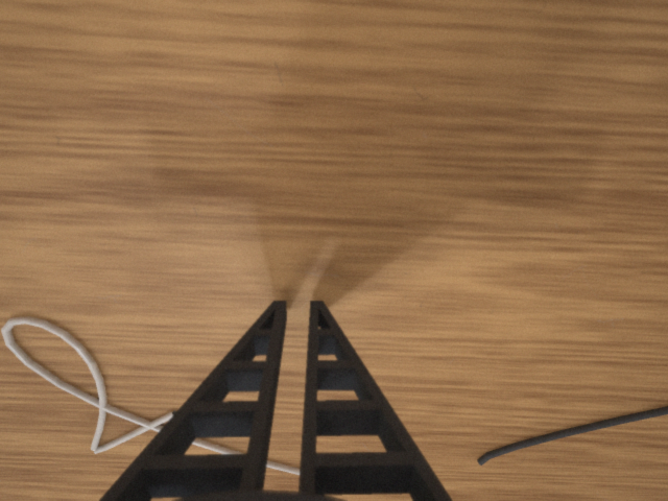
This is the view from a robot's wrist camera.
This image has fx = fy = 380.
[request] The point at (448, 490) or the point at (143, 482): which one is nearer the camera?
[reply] point at (143, 482)
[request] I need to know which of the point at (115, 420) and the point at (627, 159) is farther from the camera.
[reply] point at (115, 420)
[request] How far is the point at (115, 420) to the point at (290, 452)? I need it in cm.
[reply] 8.7
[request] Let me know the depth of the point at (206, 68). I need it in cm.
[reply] 10.8
